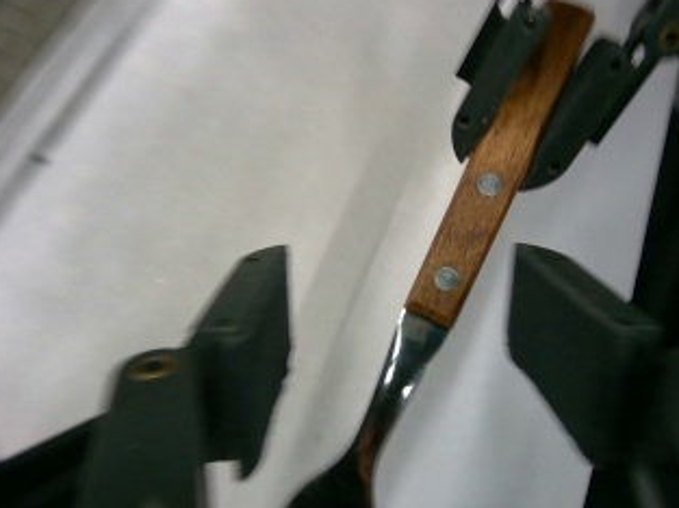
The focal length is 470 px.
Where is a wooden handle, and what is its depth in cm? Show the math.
Pixel: (504, 153)
Endpoints: (476, 149), (525, 173)
Size in pixels = √((525 - 476)² + (173 - 149)²) = 55 px
Real size ≈ 1.4 cm
Distance = focal length · real size / size in pixels = 470 · 1.4 / 55 = 12.0 cm
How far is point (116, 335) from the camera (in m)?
0.154
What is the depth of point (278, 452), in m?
0.148
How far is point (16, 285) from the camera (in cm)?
15.5
